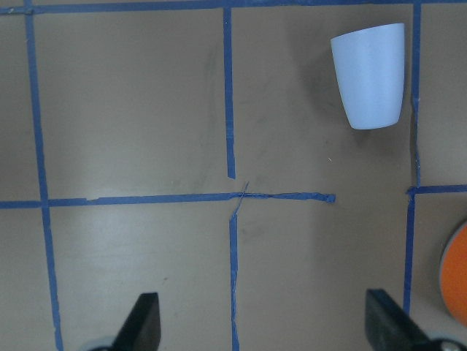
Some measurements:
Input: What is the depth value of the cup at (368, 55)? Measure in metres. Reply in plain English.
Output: Roughly 0.359 meters from the viewpoint.
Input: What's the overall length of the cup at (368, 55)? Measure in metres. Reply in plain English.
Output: Estimated 0.106 meters.
